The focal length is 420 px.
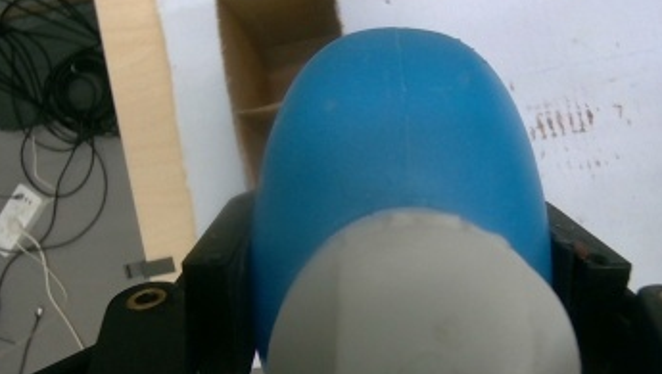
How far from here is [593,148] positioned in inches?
18.49

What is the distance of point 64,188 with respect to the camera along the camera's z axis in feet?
4.18

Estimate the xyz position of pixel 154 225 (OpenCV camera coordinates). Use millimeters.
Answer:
(-233, 51, 556)

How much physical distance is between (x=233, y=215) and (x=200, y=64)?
485 mm

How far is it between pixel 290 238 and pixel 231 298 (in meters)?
0.01

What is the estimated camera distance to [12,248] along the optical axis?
1306 millimetres

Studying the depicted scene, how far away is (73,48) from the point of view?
3.935 feet

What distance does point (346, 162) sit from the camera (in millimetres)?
66

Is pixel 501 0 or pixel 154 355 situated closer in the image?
pixel 154 355

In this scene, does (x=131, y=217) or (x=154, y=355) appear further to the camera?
(x=131, y=217)

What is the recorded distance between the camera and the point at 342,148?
0.219 ft

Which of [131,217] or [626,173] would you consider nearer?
[626,173]

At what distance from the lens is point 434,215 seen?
6.2cm

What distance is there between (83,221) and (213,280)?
141.1cm

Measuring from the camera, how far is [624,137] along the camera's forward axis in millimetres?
465

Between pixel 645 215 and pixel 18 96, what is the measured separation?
1511 mm

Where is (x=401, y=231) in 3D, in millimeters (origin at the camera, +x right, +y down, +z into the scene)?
(10, 6, 59)
